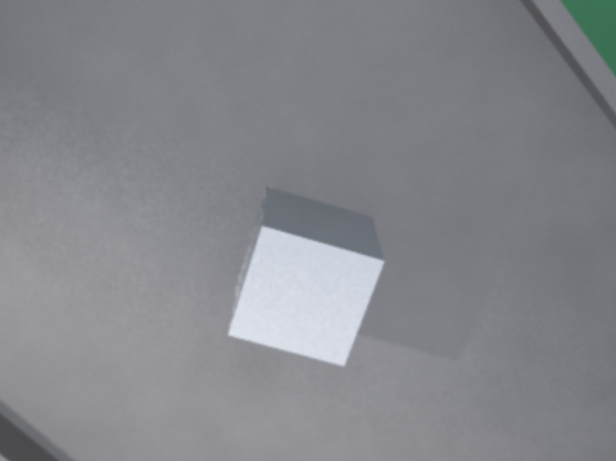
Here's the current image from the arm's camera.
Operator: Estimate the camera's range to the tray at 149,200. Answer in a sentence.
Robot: The depth is 210 mm.
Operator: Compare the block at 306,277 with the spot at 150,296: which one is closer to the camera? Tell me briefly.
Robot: Should be the block at 306,277.
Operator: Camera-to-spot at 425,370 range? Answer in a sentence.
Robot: Its depth is about 230 mm.
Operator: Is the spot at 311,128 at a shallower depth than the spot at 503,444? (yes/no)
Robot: Yes.
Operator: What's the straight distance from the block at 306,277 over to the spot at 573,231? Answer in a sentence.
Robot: It's about 80 mm.
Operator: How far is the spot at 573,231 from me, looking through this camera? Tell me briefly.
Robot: Approximately 215 mm.
